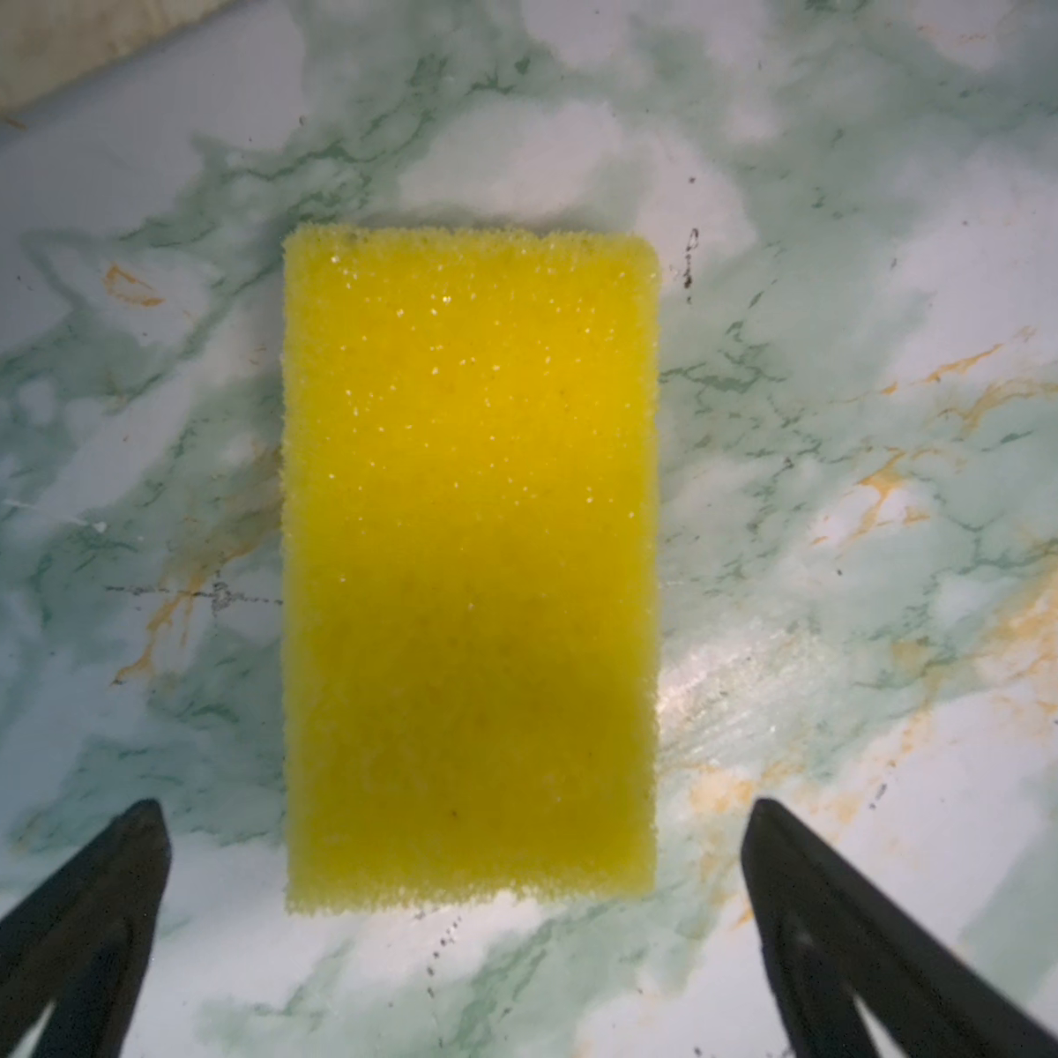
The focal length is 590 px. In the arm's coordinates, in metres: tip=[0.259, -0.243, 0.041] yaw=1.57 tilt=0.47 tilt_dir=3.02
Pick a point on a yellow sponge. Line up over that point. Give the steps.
Yellow sponge: at (471, 346)
Where the gripper would land: (443, 799)
Offset right in the image: about 0.005 m
Offset up in the image: about 0.075 m
Image right, in the arm's axes = (cos(yaw), sin(yaw)) = (cos(1.57), sin(1.57)) = (0.001, 1.000)
Image up, in the arm's axes = (-sin(yaw), cos(yaw)) = (-1.000, 0.001)
Move = offset right * image right + offset up * image up = 0.005 * (0.001, 1.000) + 0.075 * (-1.000, 0.001) = (-0.075, 0.005) m
New position = tip + move = (0.259, -0.243) + (-0.075, 0.005) = (0.184, -0.238) m
Distance to move = sqrt((-0.075)^2 + 0.005^2) = 0.075 m
Already lined up (within 0.02 m)? 0.075 >= 0.02, so no
